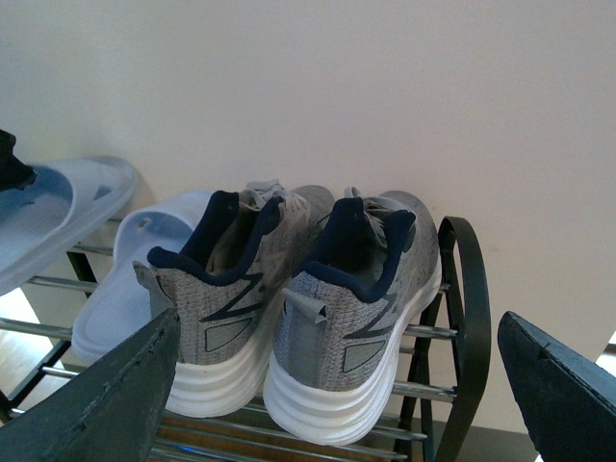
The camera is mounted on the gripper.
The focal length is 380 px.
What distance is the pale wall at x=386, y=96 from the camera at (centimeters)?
Roughly 36.4 cm from the viewpoint.
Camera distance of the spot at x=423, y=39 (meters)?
The depth is 0.334 m.
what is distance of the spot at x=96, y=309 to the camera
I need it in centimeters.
The depth is 30.0 cm.
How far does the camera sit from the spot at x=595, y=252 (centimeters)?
About 41.5 cm.
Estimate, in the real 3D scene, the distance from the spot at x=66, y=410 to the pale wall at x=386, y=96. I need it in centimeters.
Looks like 36.0 cm.
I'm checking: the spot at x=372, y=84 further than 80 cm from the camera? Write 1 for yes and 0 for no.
0
